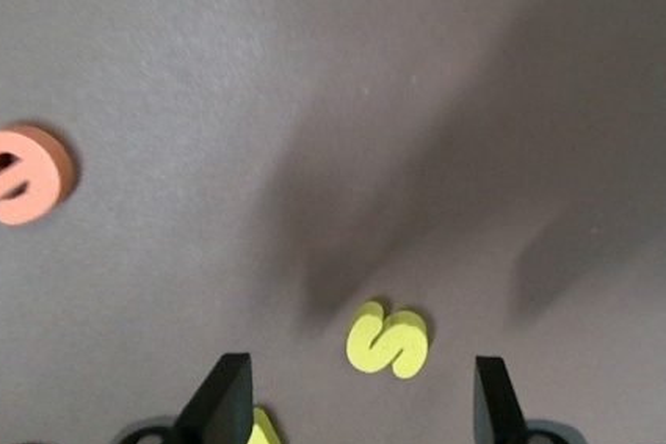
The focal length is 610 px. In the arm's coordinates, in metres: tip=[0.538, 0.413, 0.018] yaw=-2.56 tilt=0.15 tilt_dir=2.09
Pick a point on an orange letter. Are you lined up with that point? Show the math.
Orange letter: at (18, 171)
Spot straight below the gripper: (370, 348)
Error right in the picture ≈ -0.094 m
Error up in the picture ≈ 0.057 m
Picture right, in the arm's axes = (cos(yaw), sin(yaw)) = (cos(-2.56), sin(-2.56)) = (-0.836, -0.549)
Picture up, in the arm's axes = (-sin(yaw), cos(yaw)) = (0.549, -0.836)
Move = error right * picture right + error up * picture up = -0.094 * (-0.836, -0.549) + 0.057 * (0.549, -0.836) = (0.110, 0.004) m
Target = tip + move = (0.538, 0.413) + (0.110, 0.004) = (0.648, 0.417) m
Length of the move = sqrt(0.110^2 + 0.004^2) = 0.110 m
Lined up (within 0.02 m)? 0.110 >= 0.02, so no
